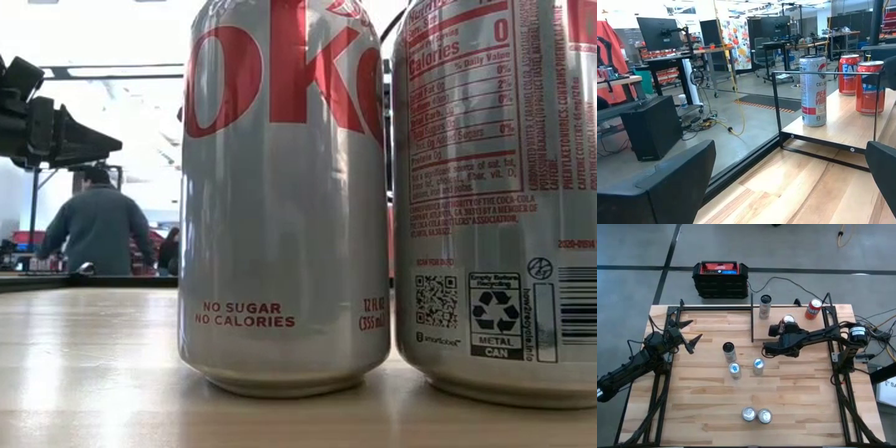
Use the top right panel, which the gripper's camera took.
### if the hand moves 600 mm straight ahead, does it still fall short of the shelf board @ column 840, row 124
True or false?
False

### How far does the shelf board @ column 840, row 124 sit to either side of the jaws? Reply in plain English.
Close to 140 mm right.

